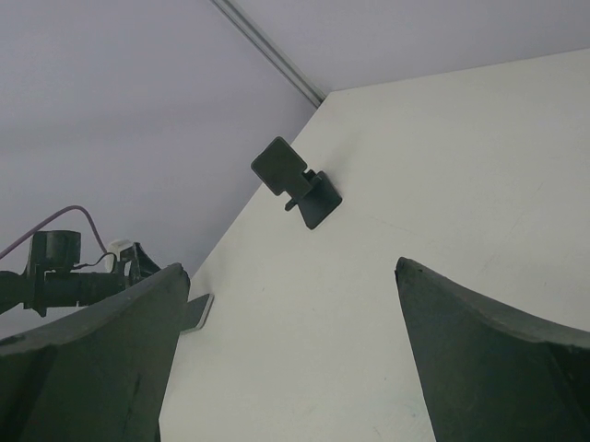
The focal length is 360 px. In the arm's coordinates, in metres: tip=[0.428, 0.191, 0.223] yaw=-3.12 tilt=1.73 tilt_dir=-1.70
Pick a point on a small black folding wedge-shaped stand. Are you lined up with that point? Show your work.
Small black folding wedge-shaped stand: pixel (297, 184)
Going straight down, the gripper lands at: (504, 426)
Gap right in the image ≈ -0.123 m
Gap up in the image ≈ 0.361 m
Image right, in the arm's axes = (cos(yaw), sin(yaw)) = (cos(-3.12), sin(-3.12)) = (-1.000, -0.022)
Image up, in the arm's axes = (-sin(yaw), cos(yaw)) = (0.022, -1.000)
Move = gap right × image right + gap up × image up = -0.123 × (-1.000, -0.022) + 0.361 × (0.022, -1.000) = (0.131, -0.358) m
New position = tip + move = (0.428, 0.191) + (0.131, -0.358) = (0.559, -0.167) m
Distance to move = √(0.131² + (-0.358)²) = 0.381 m
Lined up (within 0.02 m)? 0.381 ≥ 0.02, so no
